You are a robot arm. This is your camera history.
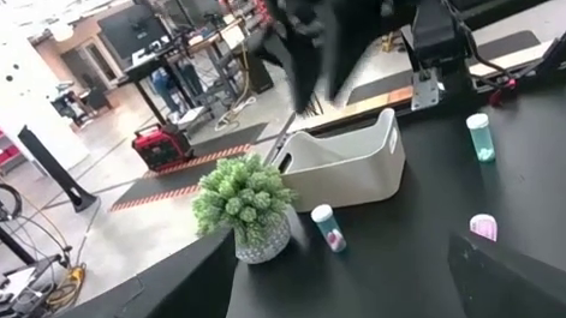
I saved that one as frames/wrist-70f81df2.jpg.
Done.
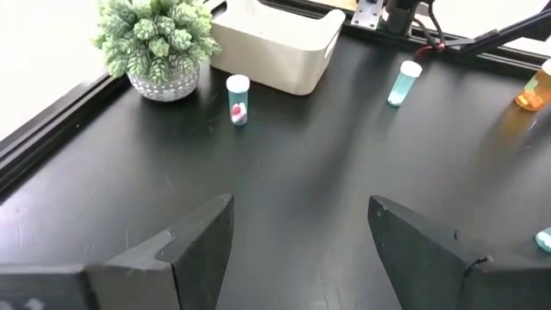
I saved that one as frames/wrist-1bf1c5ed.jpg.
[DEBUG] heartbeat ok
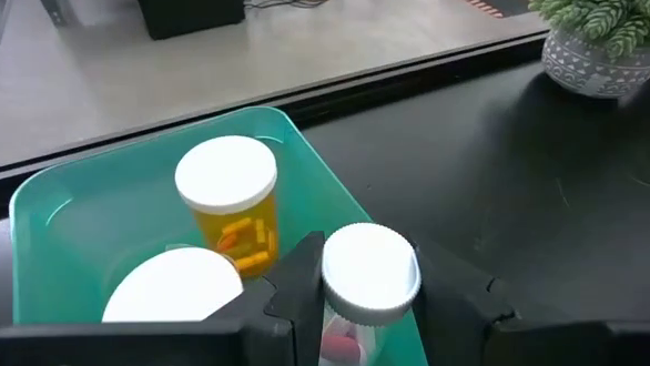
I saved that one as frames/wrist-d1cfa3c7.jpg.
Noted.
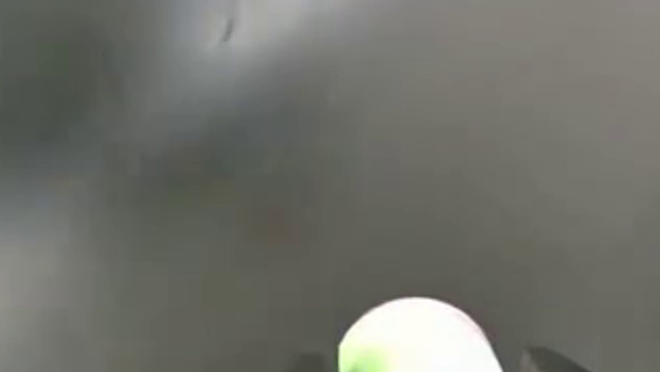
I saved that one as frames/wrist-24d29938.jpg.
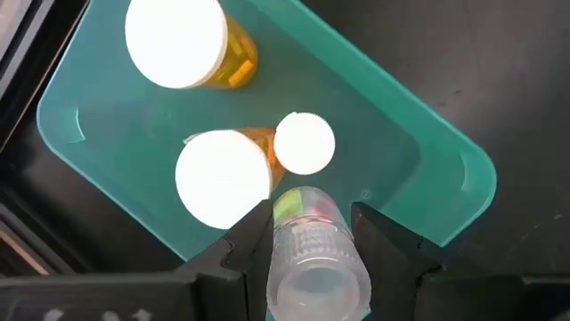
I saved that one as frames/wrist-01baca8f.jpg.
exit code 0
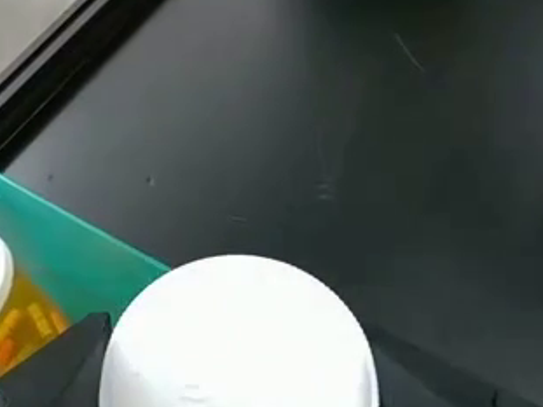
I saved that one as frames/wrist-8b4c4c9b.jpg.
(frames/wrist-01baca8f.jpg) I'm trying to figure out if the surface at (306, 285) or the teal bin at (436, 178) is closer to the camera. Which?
The surface at (306, 285).
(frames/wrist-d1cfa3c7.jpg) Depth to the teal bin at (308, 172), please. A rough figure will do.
0.2 m.
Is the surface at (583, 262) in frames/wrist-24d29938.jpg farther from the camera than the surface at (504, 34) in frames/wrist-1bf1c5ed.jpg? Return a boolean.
False
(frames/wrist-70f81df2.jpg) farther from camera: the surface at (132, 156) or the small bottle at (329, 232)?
The surface at (132, 156).
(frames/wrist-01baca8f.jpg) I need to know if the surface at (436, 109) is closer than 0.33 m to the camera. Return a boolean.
True
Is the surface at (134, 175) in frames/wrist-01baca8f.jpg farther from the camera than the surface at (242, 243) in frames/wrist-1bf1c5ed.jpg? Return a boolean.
False
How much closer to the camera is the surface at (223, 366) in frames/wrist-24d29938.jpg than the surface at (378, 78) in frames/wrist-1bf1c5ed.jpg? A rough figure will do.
0.3 m.
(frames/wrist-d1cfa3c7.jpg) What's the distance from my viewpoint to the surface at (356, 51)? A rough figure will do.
2.0 m.
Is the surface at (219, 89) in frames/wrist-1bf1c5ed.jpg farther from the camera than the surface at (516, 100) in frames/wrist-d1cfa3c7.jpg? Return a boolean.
True
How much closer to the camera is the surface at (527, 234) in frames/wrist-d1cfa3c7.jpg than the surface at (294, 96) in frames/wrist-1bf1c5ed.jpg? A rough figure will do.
0.2 m.
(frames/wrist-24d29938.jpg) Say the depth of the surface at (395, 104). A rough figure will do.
0.2 m.
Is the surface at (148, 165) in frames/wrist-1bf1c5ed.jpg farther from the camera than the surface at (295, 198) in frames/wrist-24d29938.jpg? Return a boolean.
True
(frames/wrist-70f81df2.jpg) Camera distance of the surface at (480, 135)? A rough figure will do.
0.5 m.
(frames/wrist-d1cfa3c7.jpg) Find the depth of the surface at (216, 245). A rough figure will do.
0.2 m.
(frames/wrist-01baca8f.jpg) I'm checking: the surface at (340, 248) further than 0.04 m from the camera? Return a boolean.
True
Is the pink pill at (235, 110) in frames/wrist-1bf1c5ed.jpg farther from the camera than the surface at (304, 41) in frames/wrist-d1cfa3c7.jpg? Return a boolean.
False
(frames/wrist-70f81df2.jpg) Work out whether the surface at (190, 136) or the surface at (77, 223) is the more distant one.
The surface at (190, 136).
